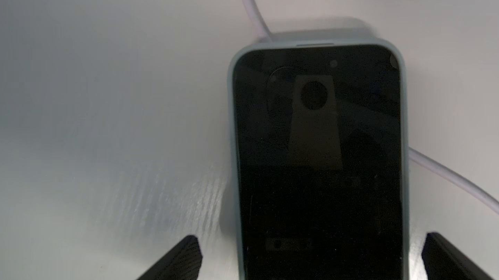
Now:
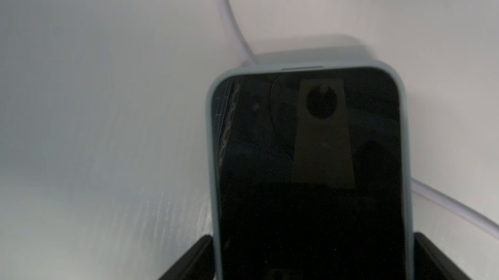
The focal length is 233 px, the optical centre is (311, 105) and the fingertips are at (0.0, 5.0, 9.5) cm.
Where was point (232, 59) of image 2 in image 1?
[250, 36]
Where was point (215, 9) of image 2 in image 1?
out of view
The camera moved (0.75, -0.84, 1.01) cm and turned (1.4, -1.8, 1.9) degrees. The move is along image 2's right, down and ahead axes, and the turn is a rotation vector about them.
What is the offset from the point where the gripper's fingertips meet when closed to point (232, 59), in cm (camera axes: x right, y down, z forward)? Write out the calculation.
Same point in image 1: (250, 36)
Lens distortion: small
With the camera's turn undone = (250, 36) rotated by (-1.4, 1.8, -1.9) degrees = (256, 45)
Parallax in x = 256 - 232 = 24 px
Pixels from centre = 256 - 311 = -55 px
Depth = (focal length × move right - pixels from centre × move ahead) / parallax = (233 × 0.75 - (-55) × 1.01) / 24 = (174.75 - (-55.55)) / 24 = 230.3 / 24 = 9.6 cm
Right of the camera = (x - centre x) × depth / focal length = (232 - 311) × 9.6 / 233 = -3.3 cm
Down from the camera = (y - centre y) × depth / focal length = (59 - 105) × 9.6 / 233 = -1.9 cm
From the fingertips = (right, down, depth) - fingertips = (-3.3, -1.9, 9.6) - (0.0, 5.0, 9.5) = (-3.3, -6.9, 0.1) cm
Between the fingers? no
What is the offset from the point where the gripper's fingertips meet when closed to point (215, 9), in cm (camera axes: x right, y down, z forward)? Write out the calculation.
Same point in image 1: out of view, so can't triangulate
Depth ≈ 9.7 cm
Right of the camera ≈ -4.0 cm
Down from the camera ≈ -3.7 cm
From the fingertips = (right, down, depth) - fingertips = (-4.0, -3.7, 9.7) - (0.0, 5.0, 9.5) = (-4.0, -8.7, 0.2) cm
Between the fingers? no
